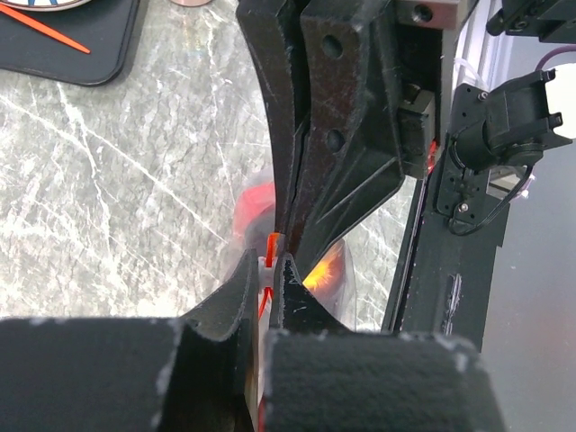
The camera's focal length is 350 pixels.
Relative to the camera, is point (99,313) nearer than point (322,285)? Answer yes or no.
No.

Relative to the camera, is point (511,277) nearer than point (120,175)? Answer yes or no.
No.

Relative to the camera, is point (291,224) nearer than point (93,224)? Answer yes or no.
Yes.

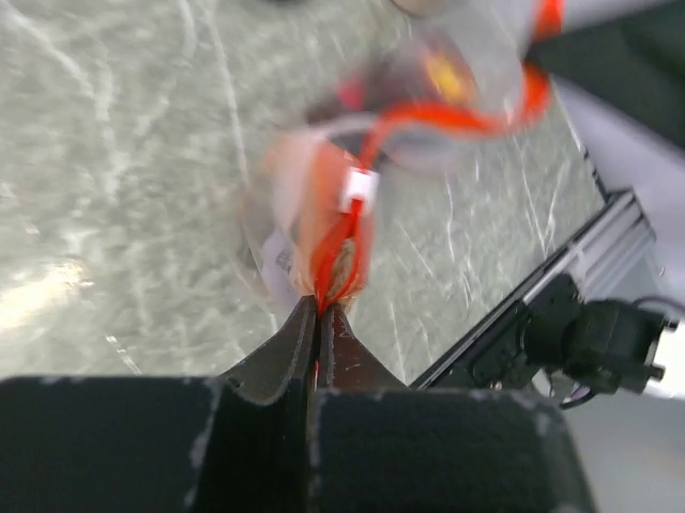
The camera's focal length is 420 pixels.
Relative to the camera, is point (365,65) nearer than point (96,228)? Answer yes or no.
No.

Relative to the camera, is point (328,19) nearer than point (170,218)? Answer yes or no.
No.

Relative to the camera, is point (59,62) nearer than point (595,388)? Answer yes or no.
Yes.

